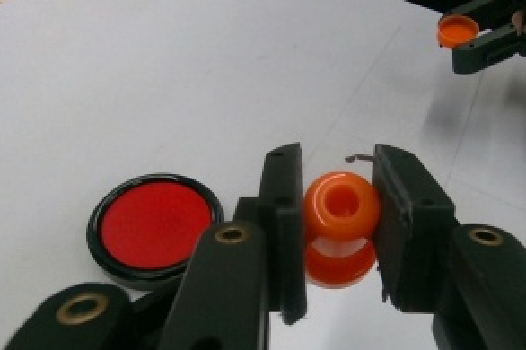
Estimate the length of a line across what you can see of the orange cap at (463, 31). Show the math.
True span ≈ 2.6 cm
Edge pixels: (438, 31), (478, 31)
Apparent span = 478 - 438 = 40 px
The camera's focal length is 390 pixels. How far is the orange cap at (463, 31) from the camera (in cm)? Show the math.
Depth = focal length · true span / apparent span = 390 · 2.6 / 40 = 25.4 cm
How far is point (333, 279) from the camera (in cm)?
10.6
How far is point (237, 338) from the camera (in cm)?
5.4
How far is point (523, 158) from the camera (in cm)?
30.2
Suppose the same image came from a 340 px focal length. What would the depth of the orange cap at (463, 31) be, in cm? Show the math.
Depth = focal length · true span / apparent span = 340 · 2.6 / 40 = 22.1 cm
